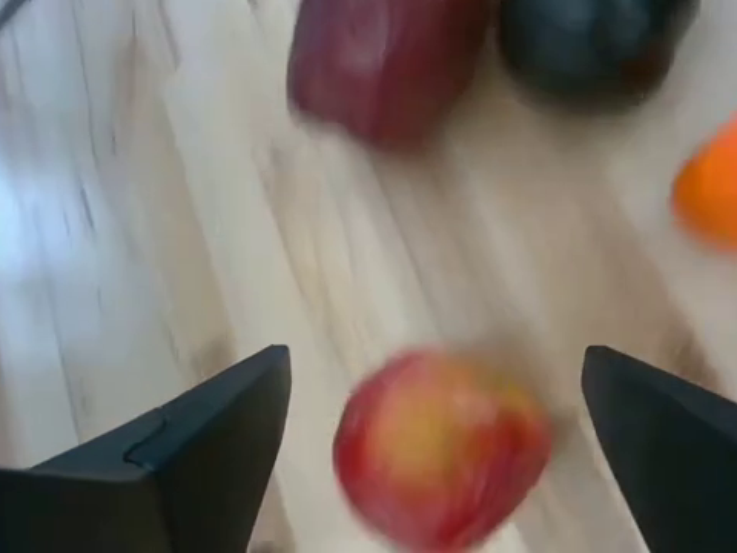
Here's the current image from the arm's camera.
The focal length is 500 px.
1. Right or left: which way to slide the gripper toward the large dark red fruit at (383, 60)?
left
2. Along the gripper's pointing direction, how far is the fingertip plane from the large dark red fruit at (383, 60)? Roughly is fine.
3 inches
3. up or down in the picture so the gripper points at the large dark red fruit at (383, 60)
up
